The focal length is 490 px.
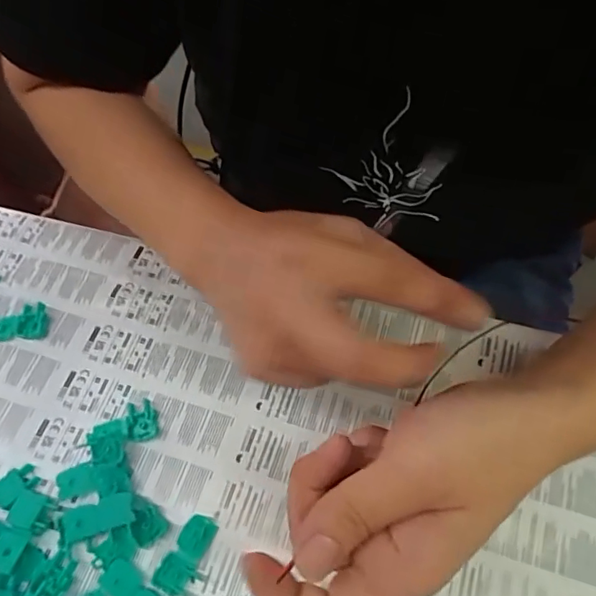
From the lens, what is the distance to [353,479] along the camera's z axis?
7.49 inches

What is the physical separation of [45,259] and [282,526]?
0.265 metres

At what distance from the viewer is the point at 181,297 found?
1.176 feet

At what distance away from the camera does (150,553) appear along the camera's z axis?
0.928 feet

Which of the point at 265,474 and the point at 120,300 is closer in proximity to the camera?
the point at 265,474

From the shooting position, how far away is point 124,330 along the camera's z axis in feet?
1.156

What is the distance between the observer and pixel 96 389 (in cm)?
33.4

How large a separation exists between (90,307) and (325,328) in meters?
0.227

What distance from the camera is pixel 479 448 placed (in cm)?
18.2

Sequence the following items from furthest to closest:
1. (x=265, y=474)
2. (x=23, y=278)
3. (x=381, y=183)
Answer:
(x=23, y=278) → (x=381, y=183) → (x=265, y=474)

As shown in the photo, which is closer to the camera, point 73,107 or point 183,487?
point 183,487

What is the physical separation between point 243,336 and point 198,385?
4.48 inches

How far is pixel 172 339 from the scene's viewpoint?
13.57 inches

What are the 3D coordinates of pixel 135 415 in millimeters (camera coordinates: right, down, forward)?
(-104, 77, 319)

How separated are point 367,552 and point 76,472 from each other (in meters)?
0.199

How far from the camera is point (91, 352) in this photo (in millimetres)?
347

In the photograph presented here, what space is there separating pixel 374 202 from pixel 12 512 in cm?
29.7

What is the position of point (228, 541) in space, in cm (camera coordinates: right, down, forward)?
(-4.0, 14.3, 28.2)

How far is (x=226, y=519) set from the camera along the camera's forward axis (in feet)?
0.944

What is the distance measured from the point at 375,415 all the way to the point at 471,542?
0.440 feet

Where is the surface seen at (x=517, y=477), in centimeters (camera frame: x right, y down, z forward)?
(8.5, 7.0, 18.5)

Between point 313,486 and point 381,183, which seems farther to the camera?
point 381,183

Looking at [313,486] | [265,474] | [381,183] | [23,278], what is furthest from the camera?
[23,278]
